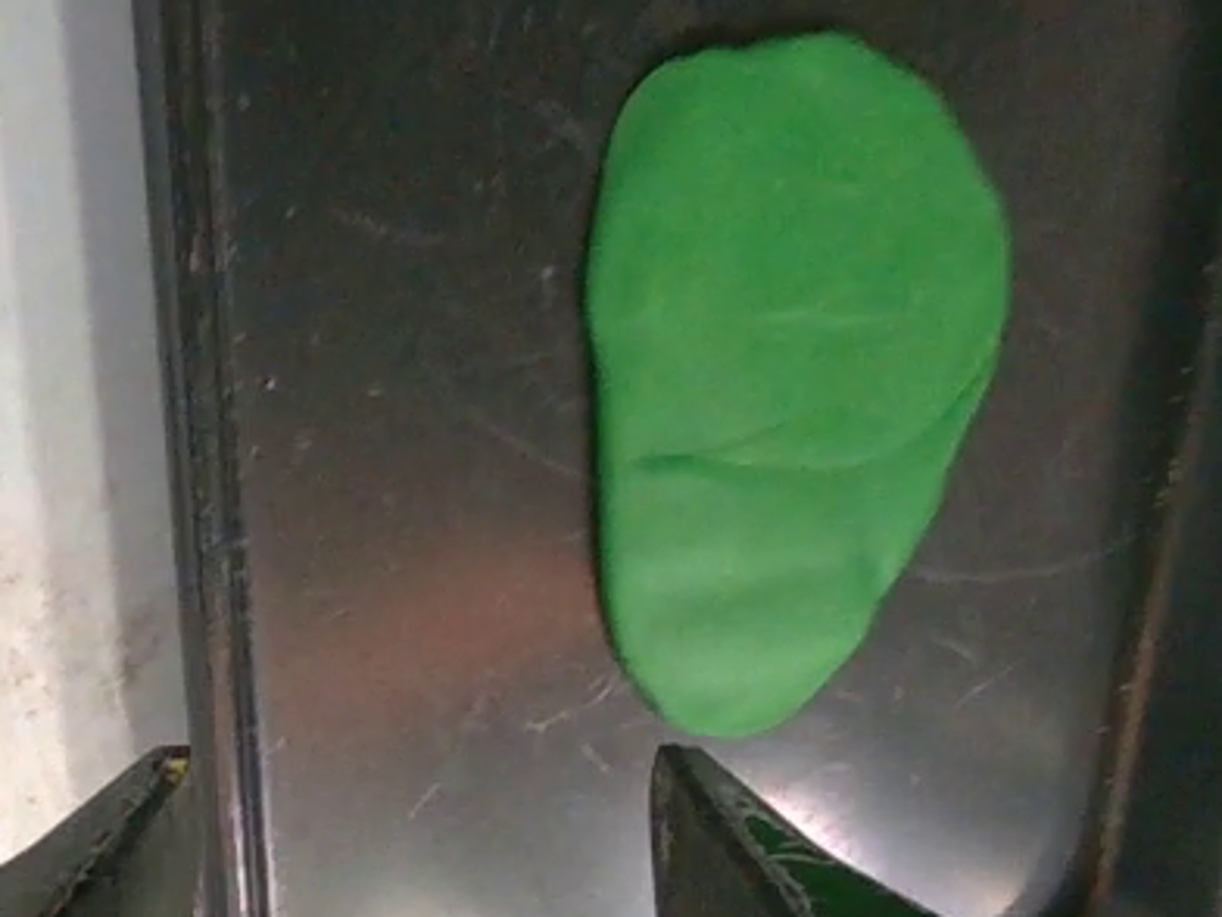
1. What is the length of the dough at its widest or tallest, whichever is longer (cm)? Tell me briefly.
Measured along its longest side, the dough is about 12.0 centimeters.
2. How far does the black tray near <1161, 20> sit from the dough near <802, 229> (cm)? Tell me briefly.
The distance from the dough near <802, 229> to the black tray near <1161, 20> is 9.0 centimeters.
